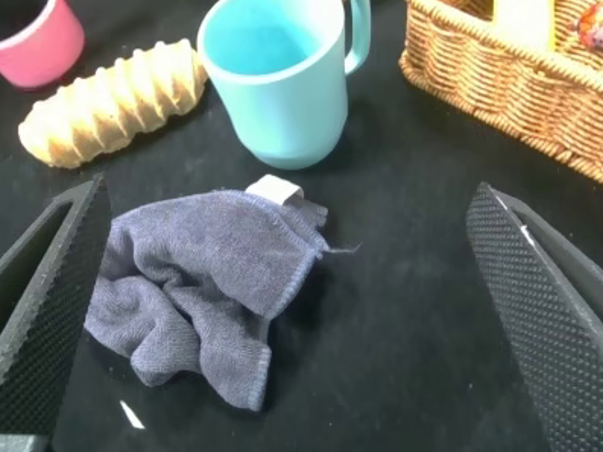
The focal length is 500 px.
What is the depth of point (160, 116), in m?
0.357
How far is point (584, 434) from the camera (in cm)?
8.2
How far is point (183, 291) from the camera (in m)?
0.265
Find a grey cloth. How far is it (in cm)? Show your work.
Location: (202, 293)
Endpoints: (144, 383), (269, 175)
Apparent size = sqrt((269 - 144)**2 + (383 - 175)**2) = 243 px
True size ~ 13.6 cm
Distance = focal length * true size / apparent size = 500 * 13.6 / 243 = 28.0 cm
